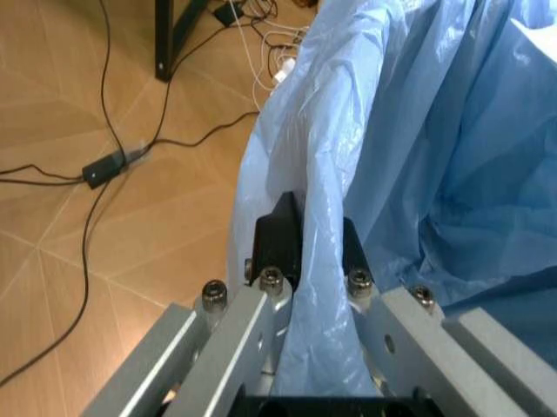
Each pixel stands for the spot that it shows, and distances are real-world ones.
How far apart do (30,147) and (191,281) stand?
58.4cm

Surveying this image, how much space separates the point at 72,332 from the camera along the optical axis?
2.322ft

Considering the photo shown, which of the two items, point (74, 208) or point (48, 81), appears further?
point (48, 81)

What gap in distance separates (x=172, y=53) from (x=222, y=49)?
0.263 meters

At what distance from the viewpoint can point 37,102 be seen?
92.8 cm

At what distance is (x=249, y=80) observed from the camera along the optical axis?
4.344ft

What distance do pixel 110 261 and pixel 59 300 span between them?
132 mm

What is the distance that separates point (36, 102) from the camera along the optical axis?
3.042ft

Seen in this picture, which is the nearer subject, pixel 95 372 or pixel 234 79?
pixel 95 372

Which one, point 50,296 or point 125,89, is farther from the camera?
point 125,89

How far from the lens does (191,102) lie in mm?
1143

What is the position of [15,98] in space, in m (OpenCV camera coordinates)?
(-0.843, -0.275, 0.907)

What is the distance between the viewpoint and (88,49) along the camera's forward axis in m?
1.082

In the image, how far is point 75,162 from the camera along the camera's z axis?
885mm

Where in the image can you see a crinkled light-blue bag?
(435, 130)

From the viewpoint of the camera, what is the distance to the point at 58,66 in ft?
3.305

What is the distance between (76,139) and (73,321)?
45.9cm

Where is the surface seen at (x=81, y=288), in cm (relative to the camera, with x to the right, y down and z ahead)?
(-52.2, 15.6, 75.2)
